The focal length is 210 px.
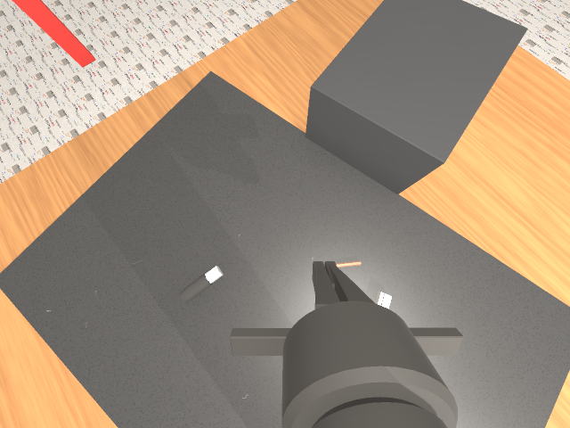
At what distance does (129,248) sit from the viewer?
0.817 ft

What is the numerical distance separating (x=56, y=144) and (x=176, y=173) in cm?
154.2

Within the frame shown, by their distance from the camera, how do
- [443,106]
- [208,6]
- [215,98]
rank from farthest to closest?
[208,6] > [215,98] > [443,106]

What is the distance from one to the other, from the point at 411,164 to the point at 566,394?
269mm

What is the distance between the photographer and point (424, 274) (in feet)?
0.762

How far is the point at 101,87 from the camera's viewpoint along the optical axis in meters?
1.294

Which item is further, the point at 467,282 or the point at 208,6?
the point at 208,6

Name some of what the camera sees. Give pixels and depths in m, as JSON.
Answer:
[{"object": "box", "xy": [409, 86], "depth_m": 0.195}]

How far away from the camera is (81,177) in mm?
275

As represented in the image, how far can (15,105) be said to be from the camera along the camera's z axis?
1281 mm

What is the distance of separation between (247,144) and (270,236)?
0.415ft

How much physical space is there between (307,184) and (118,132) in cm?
27.1

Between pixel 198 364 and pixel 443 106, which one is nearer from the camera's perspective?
pixel 443 106

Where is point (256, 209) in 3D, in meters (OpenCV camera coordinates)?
(-0.034, -0.006, 0.256)

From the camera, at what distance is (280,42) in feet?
1.052

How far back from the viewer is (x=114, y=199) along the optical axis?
0.265 metres

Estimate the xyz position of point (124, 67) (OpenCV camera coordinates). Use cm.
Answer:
(-101.8, -92.8, 132.8)

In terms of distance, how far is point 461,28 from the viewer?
210 millimetres
